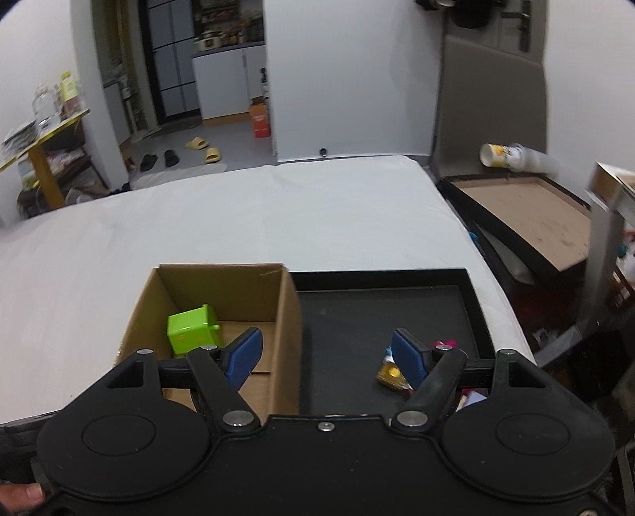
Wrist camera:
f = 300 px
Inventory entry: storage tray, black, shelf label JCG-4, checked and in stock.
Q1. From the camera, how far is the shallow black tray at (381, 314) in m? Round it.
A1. 0.4

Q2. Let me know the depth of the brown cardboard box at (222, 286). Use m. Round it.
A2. 0.3

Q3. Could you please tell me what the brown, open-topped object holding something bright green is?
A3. It is an open cardboard box.

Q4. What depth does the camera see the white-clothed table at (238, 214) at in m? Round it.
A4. 0.5

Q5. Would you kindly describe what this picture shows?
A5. A black gripper with blue fingertips is held over a white-covered table with an open box containing a green object and a black tray with a few small items, with a room and a doorway behind it.

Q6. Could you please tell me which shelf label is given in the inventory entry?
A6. The shelf label is JCG-4.

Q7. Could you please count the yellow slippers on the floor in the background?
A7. There are two yellow slippers.

